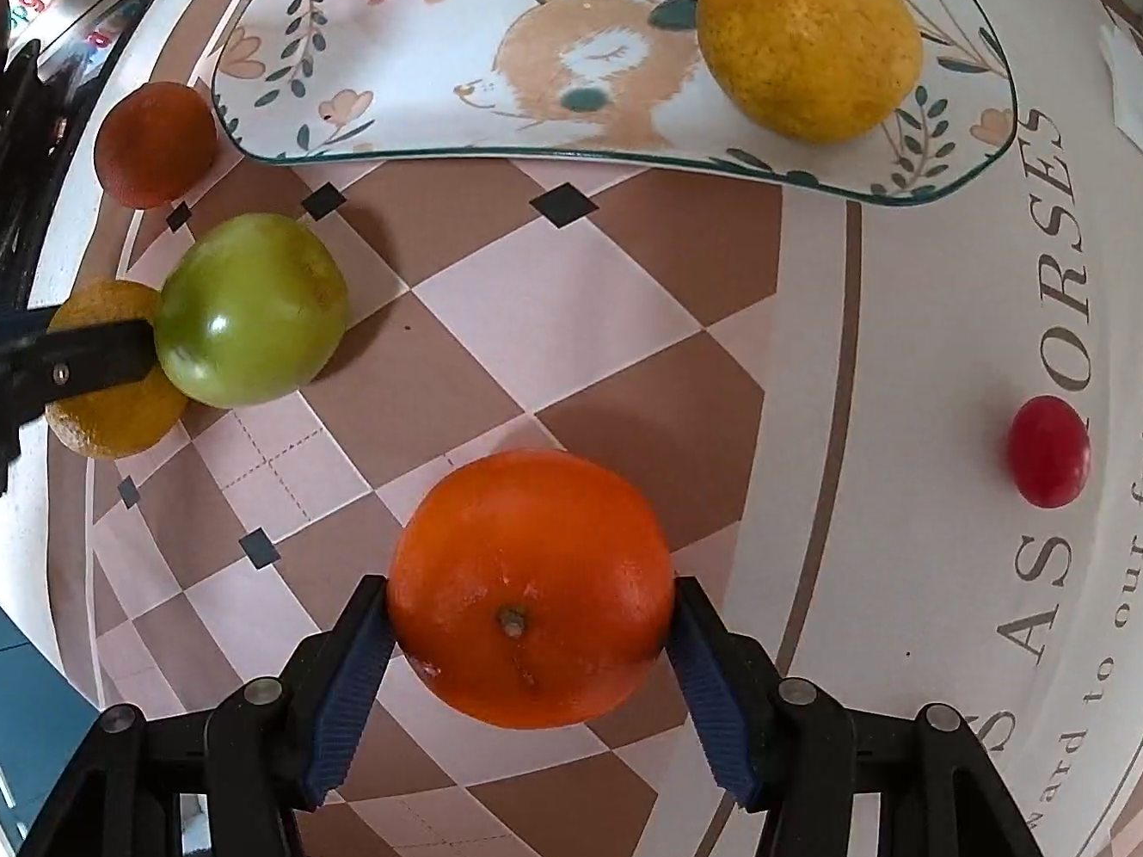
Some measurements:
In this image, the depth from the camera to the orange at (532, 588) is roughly 8.8 centimetres.
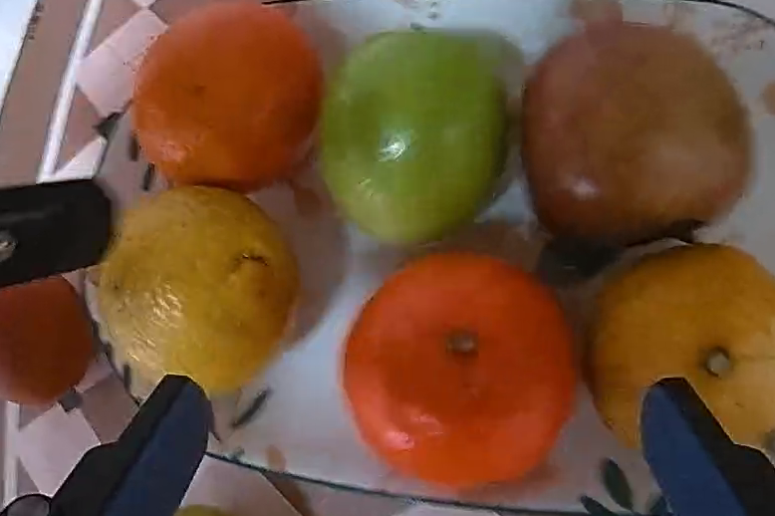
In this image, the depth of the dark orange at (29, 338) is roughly 18.5 centimetres.
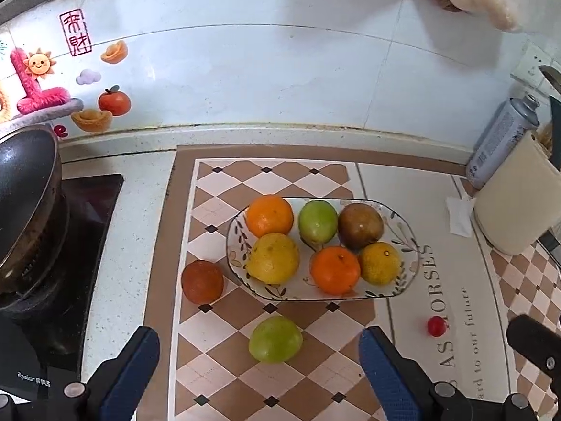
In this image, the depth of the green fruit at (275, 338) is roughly 30.9 centimetres.
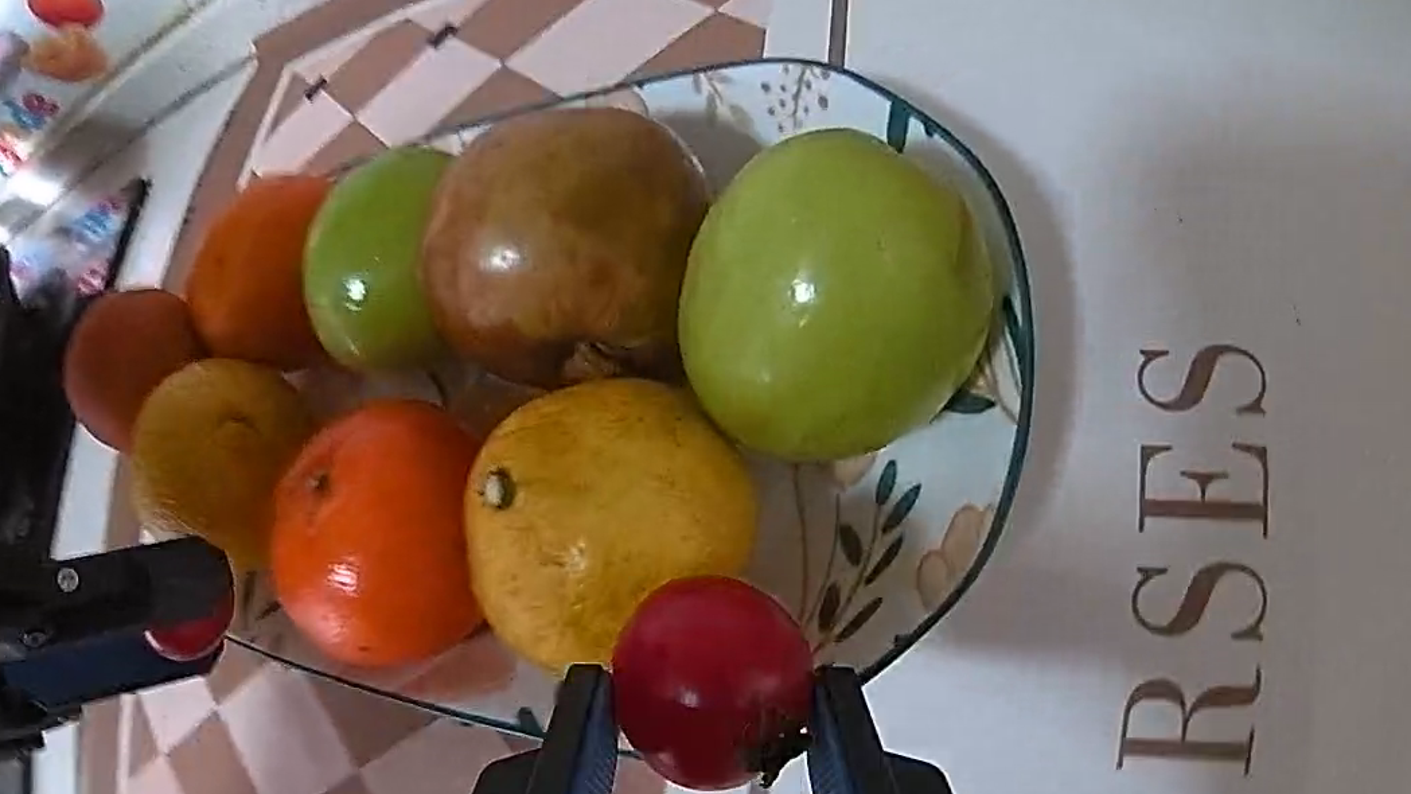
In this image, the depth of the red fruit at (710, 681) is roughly 11.1 centimetres.
